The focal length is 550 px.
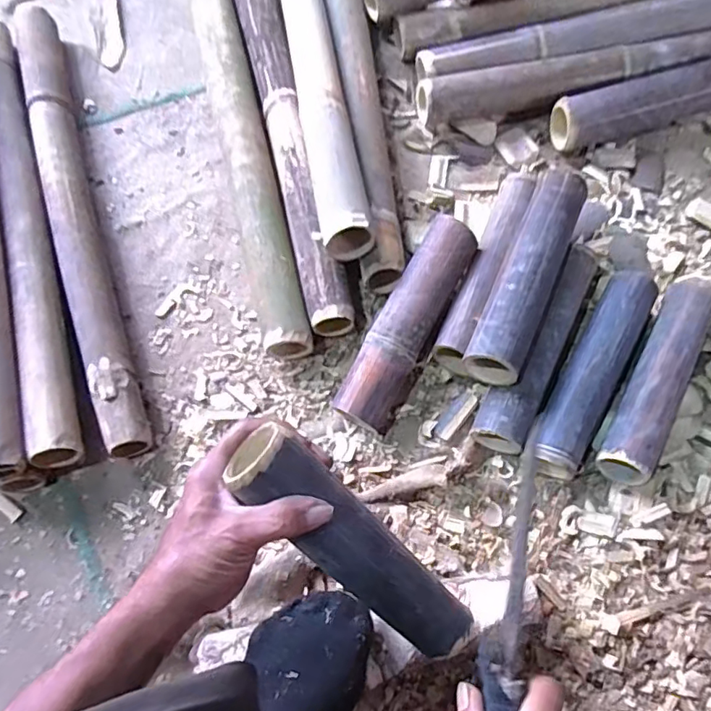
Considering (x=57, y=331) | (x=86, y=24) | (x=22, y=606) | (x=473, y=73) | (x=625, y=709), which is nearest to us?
(x=625, y=709)

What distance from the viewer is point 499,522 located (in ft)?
1.880

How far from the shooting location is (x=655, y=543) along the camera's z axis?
1.796 feet

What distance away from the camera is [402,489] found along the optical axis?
0.584 metres

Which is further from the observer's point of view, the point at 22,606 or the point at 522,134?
the point at 522,134

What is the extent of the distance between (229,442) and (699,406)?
0.538m

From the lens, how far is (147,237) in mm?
767

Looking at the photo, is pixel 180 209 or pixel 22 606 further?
pixel 180 209

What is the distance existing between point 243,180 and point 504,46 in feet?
1.327

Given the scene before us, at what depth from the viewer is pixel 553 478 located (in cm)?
59.0

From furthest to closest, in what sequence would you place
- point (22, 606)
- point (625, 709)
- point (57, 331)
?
1. point (57, 331)
2. point (22, 606)
3. point (625, 709)

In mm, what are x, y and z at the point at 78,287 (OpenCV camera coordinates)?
(-316, -69, 691)

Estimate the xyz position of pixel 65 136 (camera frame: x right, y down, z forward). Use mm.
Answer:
(-359, -263, 788)

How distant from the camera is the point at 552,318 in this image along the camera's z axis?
0.626 meters

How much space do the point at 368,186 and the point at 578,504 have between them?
1.477 ft

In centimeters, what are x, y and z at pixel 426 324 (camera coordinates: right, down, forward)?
(8.3, -3.0, 63.7)

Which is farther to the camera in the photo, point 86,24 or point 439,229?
point 86,24

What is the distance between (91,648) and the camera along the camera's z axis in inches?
13.04

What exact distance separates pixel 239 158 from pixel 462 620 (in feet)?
1.969

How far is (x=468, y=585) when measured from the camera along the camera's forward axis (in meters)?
0.505

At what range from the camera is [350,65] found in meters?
0.793

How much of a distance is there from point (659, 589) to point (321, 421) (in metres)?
0.421

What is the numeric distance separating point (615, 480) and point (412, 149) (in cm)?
51.9
